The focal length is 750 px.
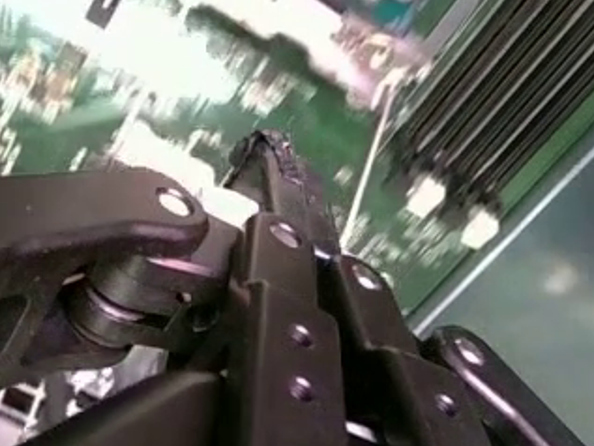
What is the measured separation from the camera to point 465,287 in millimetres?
249

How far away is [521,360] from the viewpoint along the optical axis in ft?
0.68

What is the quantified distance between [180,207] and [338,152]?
118 millimetres

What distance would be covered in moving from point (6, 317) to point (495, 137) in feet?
0.55

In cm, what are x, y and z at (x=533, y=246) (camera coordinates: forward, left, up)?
(22.9, -7.0, -0.7)

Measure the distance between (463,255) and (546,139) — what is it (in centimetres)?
4.7

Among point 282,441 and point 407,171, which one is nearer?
point 282,441

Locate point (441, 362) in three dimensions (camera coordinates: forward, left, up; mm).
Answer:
(123, -23, -23)

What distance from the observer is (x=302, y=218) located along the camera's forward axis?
145 mm

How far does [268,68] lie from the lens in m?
0.22

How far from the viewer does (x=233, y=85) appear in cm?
21.8

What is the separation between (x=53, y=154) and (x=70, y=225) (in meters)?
0.14

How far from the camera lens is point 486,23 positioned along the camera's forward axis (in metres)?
0.21

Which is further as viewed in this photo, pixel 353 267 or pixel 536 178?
pixel 536 178

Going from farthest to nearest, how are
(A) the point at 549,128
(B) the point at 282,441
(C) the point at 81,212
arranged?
(A) the point at 549,128 > (C) the point at 81,212 > (B) the point at 282,441

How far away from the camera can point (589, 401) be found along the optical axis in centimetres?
18.1

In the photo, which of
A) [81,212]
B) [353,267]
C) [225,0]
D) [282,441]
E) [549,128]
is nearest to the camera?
[282,441]

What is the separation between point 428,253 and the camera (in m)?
0.25

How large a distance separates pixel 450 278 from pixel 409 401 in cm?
16.2

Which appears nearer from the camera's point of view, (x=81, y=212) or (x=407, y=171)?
(x=81, y=212)

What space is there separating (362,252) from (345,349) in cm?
13.6

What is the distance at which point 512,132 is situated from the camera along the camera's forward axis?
0.23 m

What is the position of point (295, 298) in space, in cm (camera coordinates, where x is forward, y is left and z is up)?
(10.6, 0.0, -1.1)
